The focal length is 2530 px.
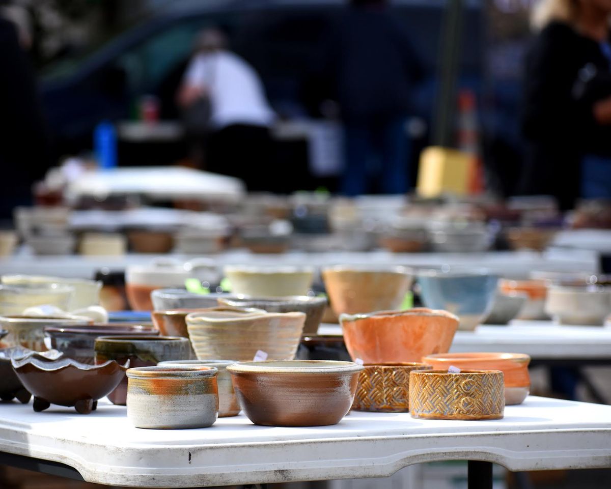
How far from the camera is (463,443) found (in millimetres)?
3096

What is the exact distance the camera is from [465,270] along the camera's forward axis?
5.28 meters

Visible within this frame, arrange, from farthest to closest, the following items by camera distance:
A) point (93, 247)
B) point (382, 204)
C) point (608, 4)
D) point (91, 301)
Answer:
point (382, 204), point (608, 4), point (93, 247), point (91, 301)

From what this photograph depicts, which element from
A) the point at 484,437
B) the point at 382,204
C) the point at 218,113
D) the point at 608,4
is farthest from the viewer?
the point at 218,113

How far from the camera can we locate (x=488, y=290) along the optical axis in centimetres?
505

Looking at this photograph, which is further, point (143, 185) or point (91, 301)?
point (143, 185)

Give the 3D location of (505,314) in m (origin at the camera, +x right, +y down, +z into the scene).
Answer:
(0.43, 0.15, 5.49)

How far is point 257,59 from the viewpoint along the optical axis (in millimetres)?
20750

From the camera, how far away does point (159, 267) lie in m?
5.47

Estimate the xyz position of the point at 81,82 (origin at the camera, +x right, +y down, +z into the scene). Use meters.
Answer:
(-1.81, -1.31, 20.44)

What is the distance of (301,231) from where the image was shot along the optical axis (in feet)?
30.7

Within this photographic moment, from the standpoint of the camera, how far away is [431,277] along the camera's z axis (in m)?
5.08

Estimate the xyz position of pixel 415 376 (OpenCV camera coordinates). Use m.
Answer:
(0.15, 0.18, 3.42)

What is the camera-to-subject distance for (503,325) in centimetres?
547

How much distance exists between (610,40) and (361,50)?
23.4ft

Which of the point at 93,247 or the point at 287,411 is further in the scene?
the point at 93,247

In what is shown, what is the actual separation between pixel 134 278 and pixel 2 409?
180cm

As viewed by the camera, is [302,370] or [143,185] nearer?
[302,370]

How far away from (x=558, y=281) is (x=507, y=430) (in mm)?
2835

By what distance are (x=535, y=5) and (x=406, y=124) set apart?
1.61m

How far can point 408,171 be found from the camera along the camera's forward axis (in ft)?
68.2

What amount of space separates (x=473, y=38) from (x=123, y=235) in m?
11.7

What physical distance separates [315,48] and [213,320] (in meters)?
16.7
